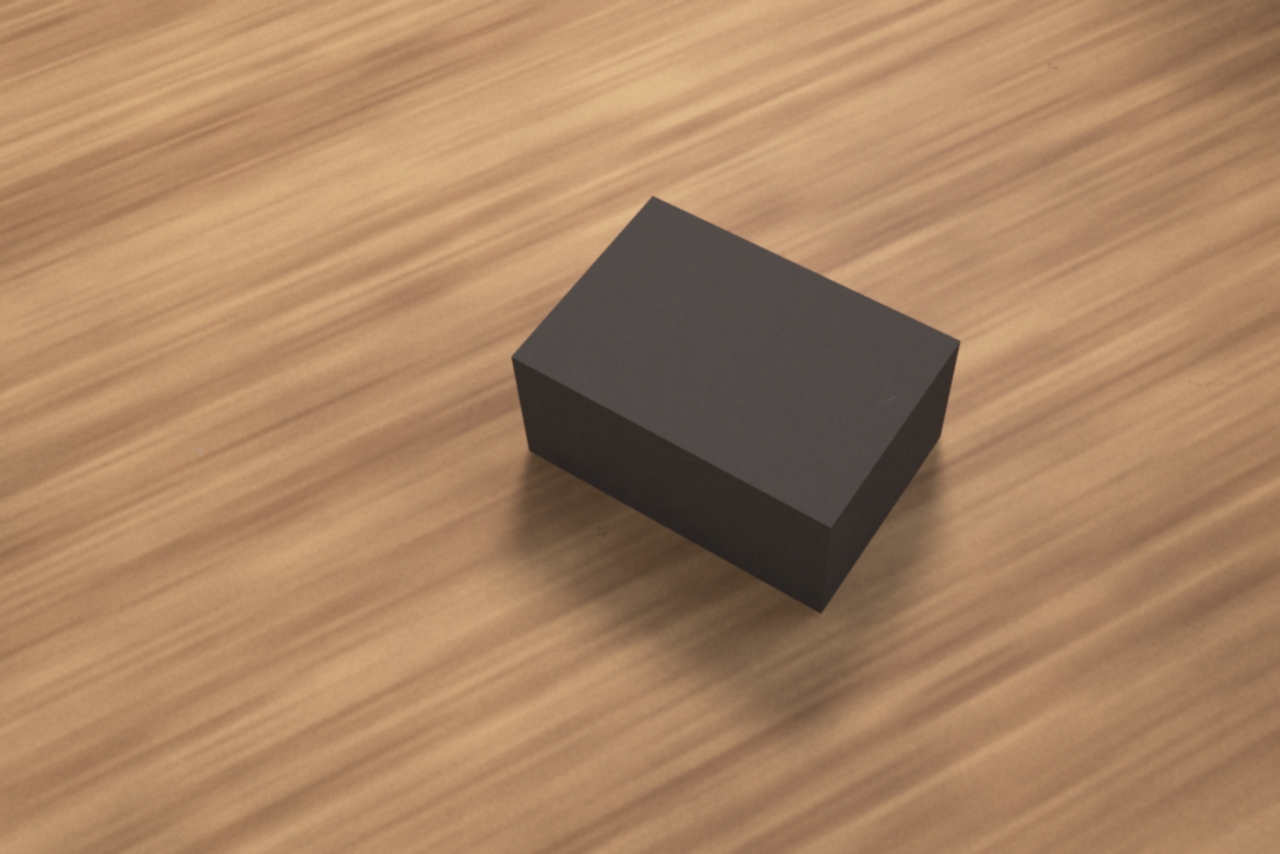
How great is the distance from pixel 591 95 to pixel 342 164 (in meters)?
0.057

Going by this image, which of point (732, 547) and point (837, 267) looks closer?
point (732, 547)

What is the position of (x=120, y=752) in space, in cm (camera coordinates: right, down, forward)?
(-8.8, 5.5, 26.2)

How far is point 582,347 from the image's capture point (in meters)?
0.269

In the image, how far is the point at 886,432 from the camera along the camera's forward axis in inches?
10.09

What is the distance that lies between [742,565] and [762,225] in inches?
3.23

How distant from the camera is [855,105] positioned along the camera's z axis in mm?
341

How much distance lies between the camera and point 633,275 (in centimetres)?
27.8

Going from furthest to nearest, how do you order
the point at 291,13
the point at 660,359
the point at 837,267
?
the point at 291,13 → the point at 837,267 → the point at 660,359

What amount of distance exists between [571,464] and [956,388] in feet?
0.248

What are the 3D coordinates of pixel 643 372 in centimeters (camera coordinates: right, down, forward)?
(0.1, -0.9, 26.5)

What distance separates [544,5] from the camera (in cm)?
36.4

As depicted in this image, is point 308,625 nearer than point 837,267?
Yes

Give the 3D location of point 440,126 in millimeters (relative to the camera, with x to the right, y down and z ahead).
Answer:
(-44, -67, 343)

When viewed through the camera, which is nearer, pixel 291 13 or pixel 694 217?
pixel 694 217

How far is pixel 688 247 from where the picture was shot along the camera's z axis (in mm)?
281

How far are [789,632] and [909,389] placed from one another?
47mm

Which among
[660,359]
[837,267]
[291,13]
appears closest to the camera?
[660,359]

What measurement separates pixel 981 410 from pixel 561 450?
0.080 metres

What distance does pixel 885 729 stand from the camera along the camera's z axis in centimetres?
25.9

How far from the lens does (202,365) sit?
0.308 metres

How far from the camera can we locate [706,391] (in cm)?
26.3
